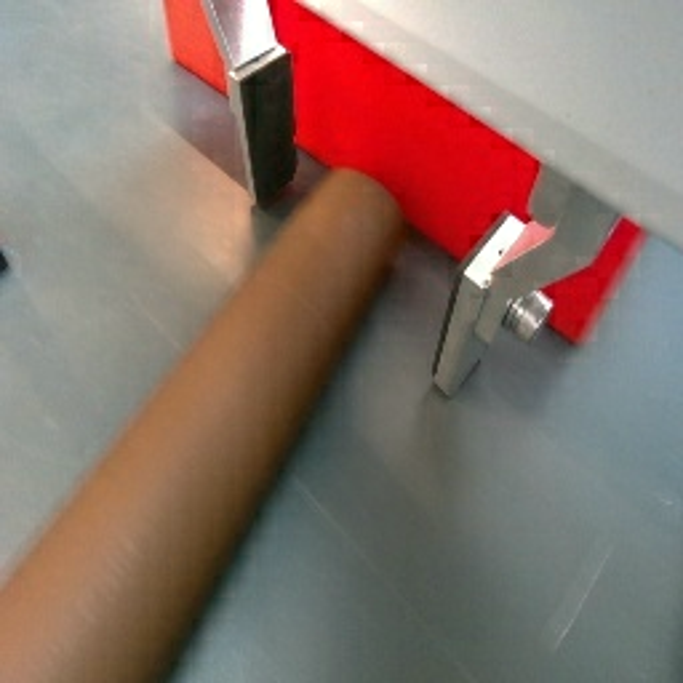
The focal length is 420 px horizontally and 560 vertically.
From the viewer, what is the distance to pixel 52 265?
0.147m

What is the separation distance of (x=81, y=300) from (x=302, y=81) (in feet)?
0.350

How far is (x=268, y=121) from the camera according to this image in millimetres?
161

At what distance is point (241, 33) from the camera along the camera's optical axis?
14.9 centimetres

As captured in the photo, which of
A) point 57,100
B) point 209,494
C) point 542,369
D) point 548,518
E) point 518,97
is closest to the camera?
point 518,97

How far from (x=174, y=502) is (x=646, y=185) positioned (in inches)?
3.58

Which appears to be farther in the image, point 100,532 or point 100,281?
point 100,281

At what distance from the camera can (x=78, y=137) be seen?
0.187 meters

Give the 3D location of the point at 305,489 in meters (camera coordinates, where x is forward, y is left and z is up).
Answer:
(0.112, 0.008, -0.030)

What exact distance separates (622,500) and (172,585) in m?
0.117

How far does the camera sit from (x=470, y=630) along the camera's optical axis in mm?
96

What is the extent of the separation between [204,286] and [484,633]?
115 millimetres

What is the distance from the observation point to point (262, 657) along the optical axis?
0.300 ft

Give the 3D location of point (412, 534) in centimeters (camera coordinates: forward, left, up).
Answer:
(10.7, -2.0, -3.7)

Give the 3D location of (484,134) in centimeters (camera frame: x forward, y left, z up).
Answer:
(13.2, -4.8, 4.9)

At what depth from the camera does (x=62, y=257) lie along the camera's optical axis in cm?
14.9

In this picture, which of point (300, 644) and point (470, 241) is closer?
point (300, 644)

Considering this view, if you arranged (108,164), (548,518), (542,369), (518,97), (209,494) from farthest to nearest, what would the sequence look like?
(108,164)
(542,369)
(548,518)
(209,494)
(518,97)

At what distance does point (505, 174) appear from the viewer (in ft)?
0.435

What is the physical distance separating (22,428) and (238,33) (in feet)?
0.391

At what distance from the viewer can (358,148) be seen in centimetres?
16.9

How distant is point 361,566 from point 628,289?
0.434 feet
